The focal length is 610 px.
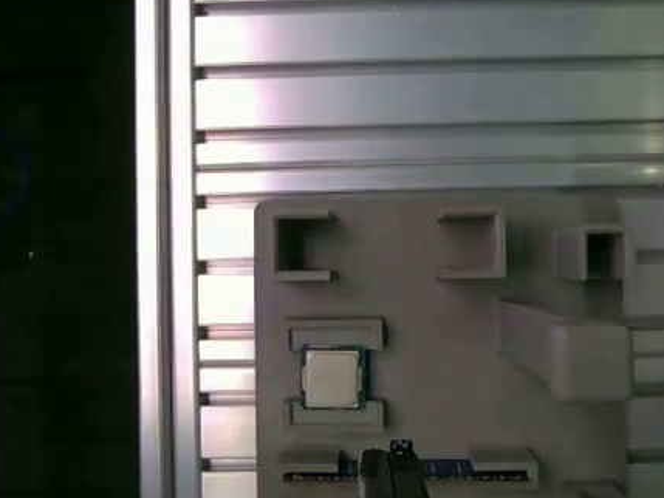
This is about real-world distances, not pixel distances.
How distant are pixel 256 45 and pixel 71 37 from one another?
3.449ft

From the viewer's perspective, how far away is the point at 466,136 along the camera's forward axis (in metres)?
0.37

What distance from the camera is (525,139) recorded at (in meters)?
0.37

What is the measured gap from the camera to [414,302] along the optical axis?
0.36 meters

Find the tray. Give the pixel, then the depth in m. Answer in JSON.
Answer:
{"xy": [463, 367], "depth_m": 0.360}

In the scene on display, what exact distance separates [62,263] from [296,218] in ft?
3.46

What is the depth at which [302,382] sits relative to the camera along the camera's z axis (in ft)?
1.16

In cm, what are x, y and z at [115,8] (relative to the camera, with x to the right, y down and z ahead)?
(-44.3, -49.3, 124.9)

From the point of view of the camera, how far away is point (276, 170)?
375 mm

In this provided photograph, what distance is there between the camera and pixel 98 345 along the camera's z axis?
124.7cm

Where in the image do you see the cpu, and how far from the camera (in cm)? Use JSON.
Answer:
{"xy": [330, 378], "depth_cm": 35.1}

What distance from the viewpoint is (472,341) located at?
0.36 meters

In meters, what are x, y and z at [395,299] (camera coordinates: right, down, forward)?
(0.038, 0.030, 0.363)

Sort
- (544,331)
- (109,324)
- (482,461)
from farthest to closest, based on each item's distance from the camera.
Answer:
(109,324) → (482,461) → (544,331)

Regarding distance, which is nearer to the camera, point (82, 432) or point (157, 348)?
point (157, 348)

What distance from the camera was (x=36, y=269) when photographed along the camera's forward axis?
1257 millimetres

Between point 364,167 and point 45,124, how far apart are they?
109.3 centimetres

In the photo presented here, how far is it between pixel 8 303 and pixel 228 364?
106.3cm
